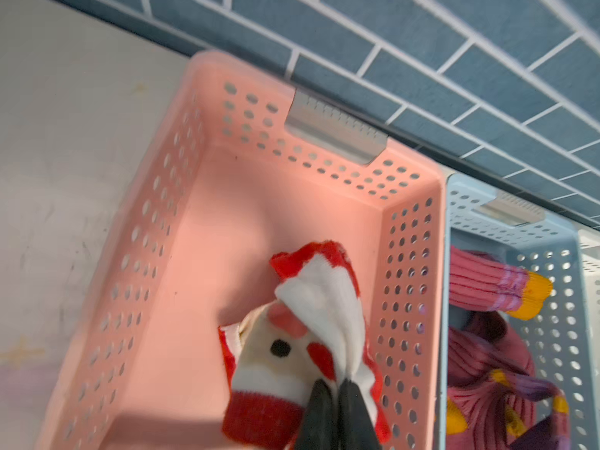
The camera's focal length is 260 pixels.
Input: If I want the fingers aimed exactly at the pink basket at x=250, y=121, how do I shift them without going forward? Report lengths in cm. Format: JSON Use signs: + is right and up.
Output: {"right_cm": -6.4, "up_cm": 7.1}
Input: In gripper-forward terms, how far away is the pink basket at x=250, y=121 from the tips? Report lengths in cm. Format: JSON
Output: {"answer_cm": 15.8}
